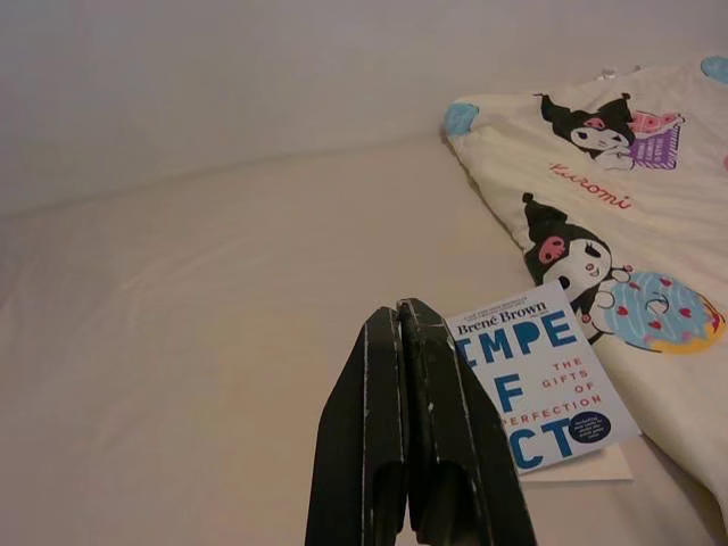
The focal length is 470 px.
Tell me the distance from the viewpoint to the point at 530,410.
about 42.6cm

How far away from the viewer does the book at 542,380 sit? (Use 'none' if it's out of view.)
about 44.2cm

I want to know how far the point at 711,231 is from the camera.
about 62.9cm

